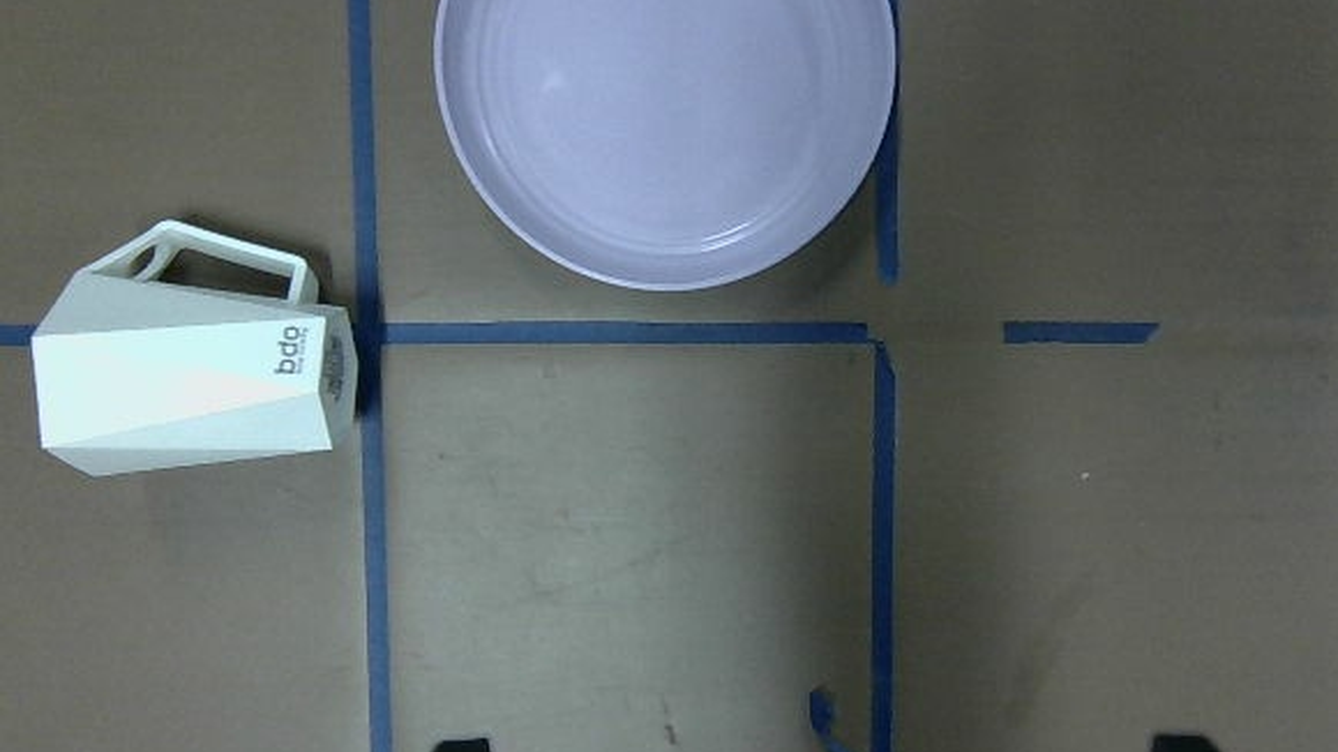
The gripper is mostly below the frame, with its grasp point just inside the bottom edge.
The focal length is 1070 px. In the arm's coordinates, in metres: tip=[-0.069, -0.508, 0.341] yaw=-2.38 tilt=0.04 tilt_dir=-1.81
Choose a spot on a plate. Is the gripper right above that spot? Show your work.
Plate: pixel (670, 47)
Where the gripper would land: (745, 425)
Gap right in the image ≈ -0.032 m
Gap up in the image ≈ 0.175 m
Image right, in the arm's axes = (cos(yaw), sin(yaw)) = (cos(-2.38), sin(-2.38)) = (-0.724, -0.690)
Image up, in the arm's axes = (-sin(yaw), cos(yaw)) = (0.690, -0.724)
Move = gap right * image right + gap up * image up = -0.032 * (-0.724, -0.690) + 0.175 * (0.690, -0.724) = (0.144, -0.105) m
New position = tip + move = (-0.069, -0.508) + (0.144, -0.105) = (0.075, -0.613) m
Length of the move = sqrt(0.144^2 + (-0.105)^2) = 0.178 m
Lined up (within 0.02 m)? 0.178 >= 0.02, so no
